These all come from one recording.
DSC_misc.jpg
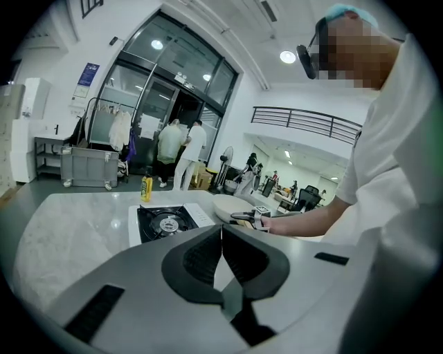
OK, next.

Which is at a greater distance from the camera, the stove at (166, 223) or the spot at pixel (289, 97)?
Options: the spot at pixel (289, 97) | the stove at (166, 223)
the spot at pixel (289, 97)
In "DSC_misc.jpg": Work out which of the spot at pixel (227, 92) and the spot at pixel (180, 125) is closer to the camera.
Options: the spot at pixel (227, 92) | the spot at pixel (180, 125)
the spot at pixel (180, 125)
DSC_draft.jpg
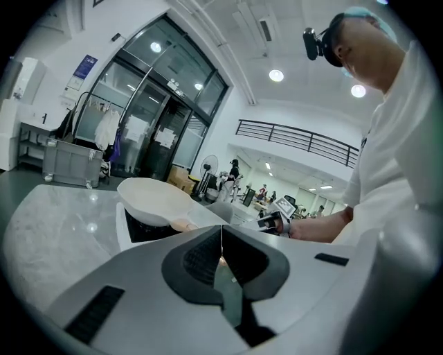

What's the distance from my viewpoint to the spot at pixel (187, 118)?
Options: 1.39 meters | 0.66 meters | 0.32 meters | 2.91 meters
2.91 meters
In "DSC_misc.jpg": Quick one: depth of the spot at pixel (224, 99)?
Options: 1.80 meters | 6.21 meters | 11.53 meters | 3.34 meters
3.34 meters
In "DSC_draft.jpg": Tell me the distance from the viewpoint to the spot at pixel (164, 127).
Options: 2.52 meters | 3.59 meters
2.52 meters
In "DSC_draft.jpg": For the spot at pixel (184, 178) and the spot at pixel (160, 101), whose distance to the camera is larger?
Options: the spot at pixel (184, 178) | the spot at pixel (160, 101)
the spot at pixel (184, 178)
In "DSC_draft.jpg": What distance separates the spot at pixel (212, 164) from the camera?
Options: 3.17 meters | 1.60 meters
3.17 meters
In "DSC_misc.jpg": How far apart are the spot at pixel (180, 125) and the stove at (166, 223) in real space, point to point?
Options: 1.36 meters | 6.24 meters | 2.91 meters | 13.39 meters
2.91 meters
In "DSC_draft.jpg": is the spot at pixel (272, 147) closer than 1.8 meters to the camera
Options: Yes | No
No
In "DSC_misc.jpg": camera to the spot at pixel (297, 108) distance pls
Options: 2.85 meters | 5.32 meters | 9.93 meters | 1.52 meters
2.85 meters
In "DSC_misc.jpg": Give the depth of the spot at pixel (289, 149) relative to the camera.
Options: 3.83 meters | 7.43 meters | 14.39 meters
3.83 meters
